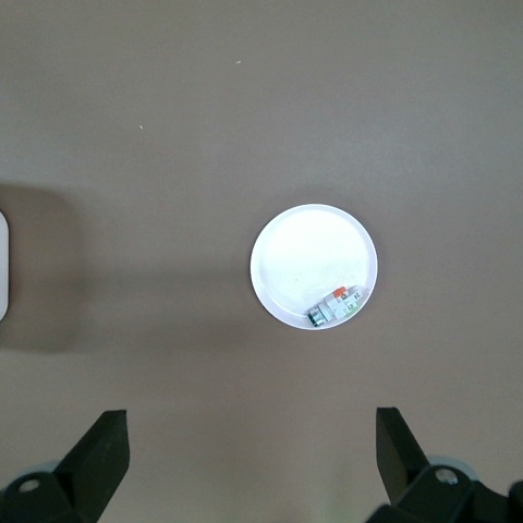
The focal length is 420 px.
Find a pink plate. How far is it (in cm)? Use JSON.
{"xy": [300, 256], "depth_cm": 62.4}
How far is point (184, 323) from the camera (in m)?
0.65
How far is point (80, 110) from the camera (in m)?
0.61
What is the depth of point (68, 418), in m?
0.67
